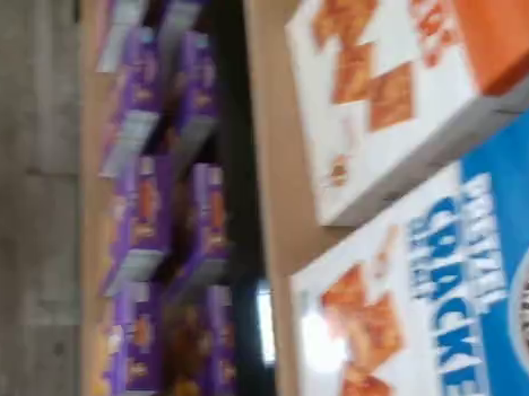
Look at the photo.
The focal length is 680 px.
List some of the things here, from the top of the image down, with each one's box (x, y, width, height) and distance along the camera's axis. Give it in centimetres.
purple snack box: [101, 26, 62, 152], 94.5 cm
purple snack box: [172, 32, 46, 146], 98.2 cm
purple snack box: [101, 156, 70, 141], 89.0 cm
purple snack box: [166, 164, 62, 138], 90.6 cm

